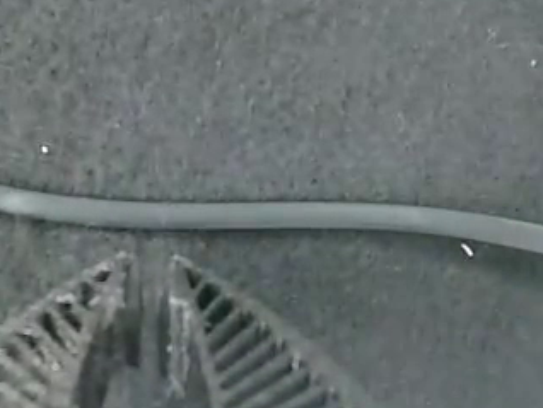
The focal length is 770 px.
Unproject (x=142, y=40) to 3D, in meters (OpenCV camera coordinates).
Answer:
(-0.027, -0.034, 0.157)

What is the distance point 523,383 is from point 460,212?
0.04m

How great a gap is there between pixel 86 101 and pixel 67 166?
0.55 inches

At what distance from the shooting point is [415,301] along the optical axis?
0.17 m

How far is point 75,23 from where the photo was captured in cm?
15.6

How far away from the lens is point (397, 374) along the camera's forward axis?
164mm

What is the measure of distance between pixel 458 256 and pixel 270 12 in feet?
0.21

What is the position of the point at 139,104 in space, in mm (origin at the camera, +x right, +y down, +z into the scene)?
(-27, -20, 157)

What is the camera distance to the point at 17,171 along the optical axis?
0.15 m

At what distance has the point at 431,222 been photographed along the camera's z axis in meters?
0.16

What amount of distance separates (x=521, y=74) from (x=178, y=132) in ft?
0.24

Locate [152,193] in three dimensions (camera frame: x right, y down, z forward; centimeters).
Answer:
(-2.4, -0.2, 15.7)

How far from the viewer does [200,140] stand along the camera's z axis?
158 mm

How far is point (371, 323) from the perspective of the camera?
16.3 cm

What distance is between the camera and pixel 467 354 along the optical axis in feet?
0.54

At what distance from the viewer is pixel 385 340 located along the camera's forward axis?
16.4cm

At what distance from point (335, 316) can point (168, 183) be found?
4.4cm
